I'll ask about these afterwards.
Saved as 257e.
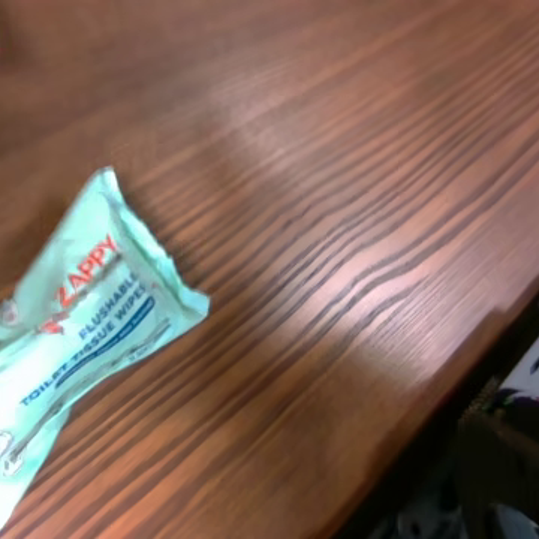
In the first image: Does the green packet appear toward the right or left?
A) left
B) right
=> A) left
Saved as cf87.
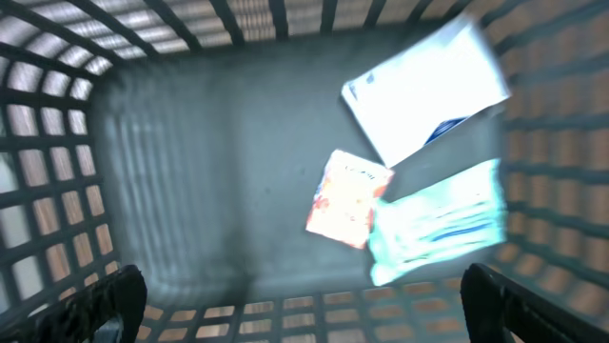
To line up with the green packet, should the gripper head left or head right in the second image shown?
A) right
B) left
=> A) right
